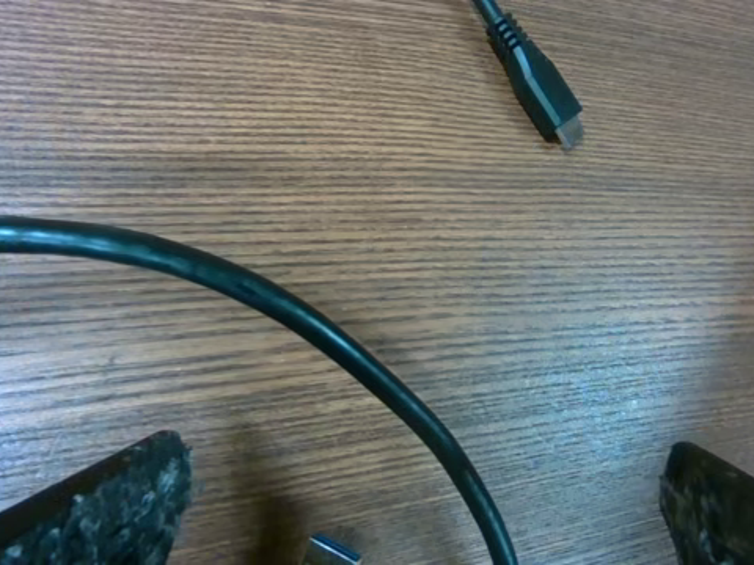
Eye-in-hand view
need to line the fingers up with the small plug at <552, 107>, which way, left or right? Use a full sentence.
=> The small plug at <552, 107> lies to the gripper's right.
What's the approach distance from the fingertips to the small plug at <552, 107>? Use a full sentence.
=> Along the gripper's pointing direction, the small plug at <552, 107> lies ahead of the fingertips by 93 millimeters.
